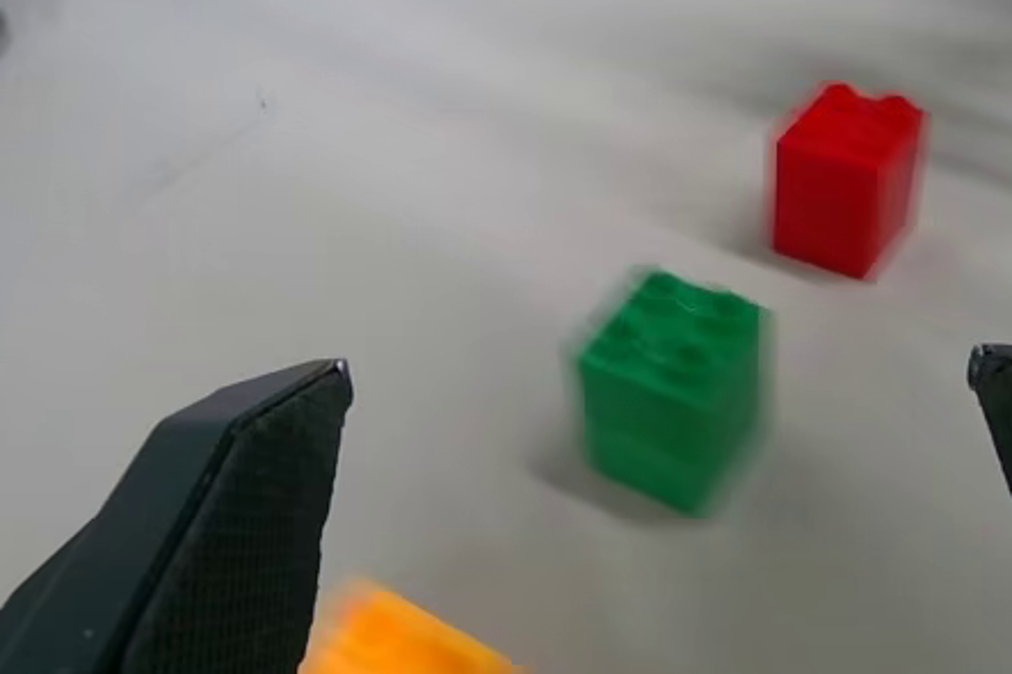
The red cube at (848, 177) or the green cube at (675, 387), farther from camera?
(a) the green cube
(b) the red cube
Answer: (b)
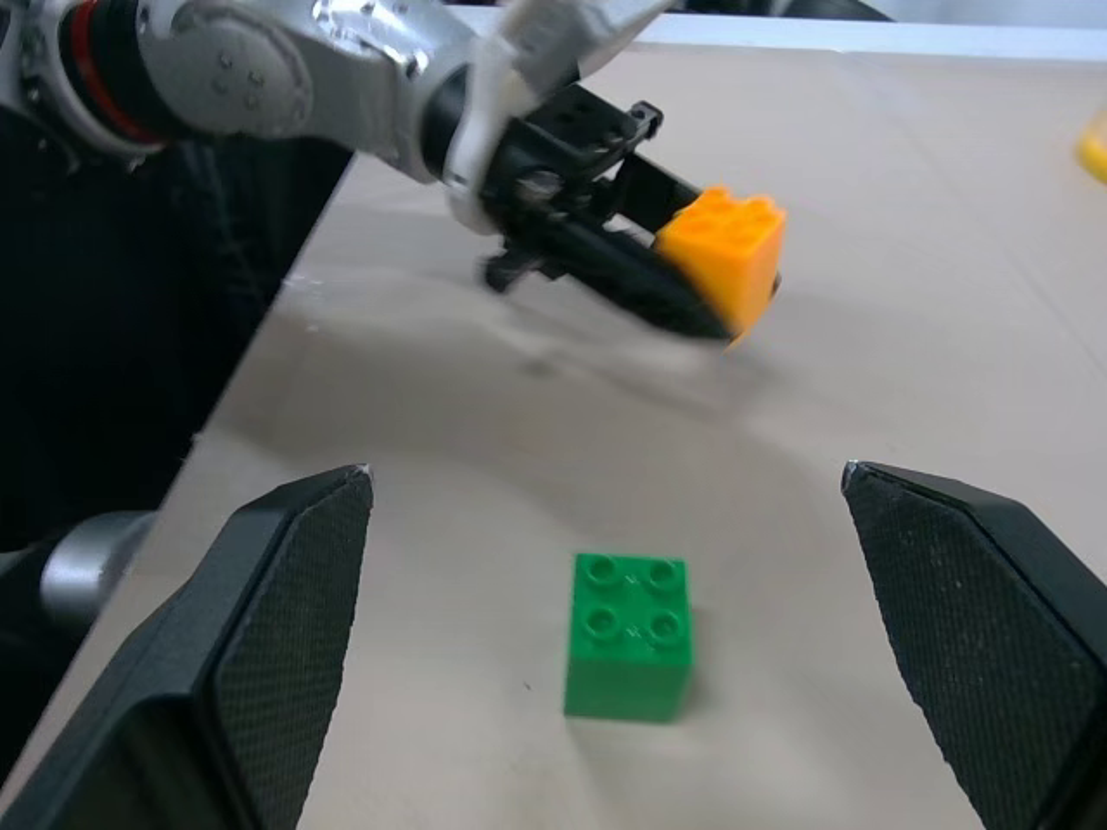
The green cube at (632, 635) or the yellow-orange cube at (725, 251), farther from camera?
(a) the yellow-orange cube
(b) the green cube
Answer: (a)
